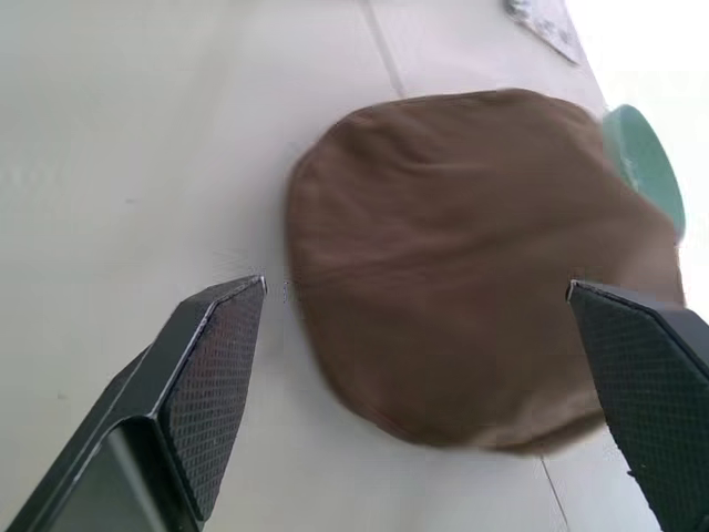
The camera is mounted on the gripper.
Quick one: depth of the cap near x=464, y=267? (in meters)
0.209 m.
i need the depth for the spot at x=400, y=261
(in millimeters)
210 mm.
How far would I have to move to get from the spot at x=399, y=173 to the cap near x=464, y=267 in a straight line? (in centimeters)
6.4 cm.
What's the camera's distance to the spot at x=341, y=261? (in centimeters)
20.5 cm.
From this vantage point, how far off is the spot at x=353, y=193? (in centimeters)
22.7 cm.
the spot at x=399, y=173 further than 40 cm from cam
No.
